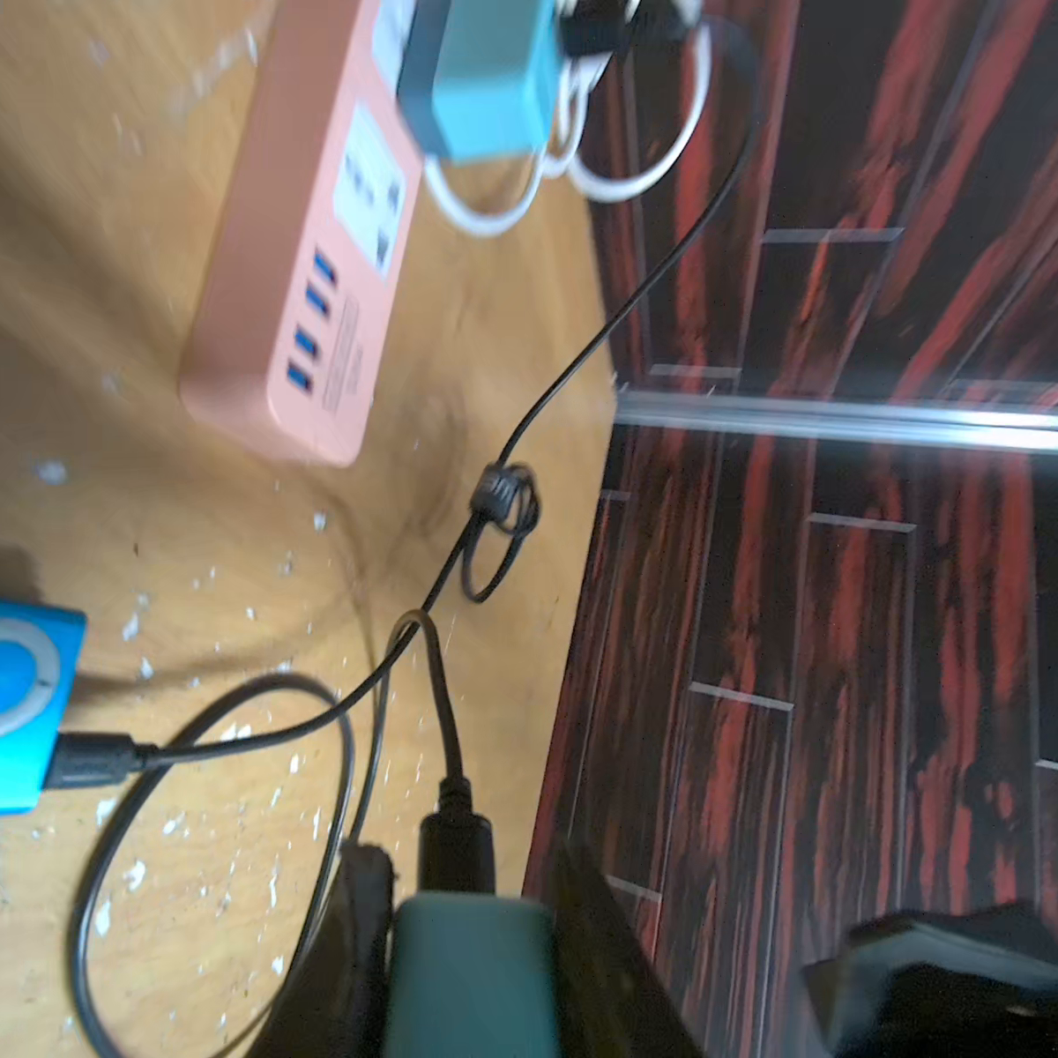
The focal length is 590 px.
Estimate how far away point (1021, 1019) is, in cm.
14.3
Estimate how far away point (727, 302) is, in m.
0.65
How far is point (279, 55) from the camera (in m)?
0.18
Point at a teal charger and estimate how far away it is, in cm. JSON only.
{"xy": [479, 75], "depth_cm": 18.4}
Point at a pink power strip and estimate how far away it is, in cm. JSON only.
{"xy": [291, 324], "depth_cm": 16.1}
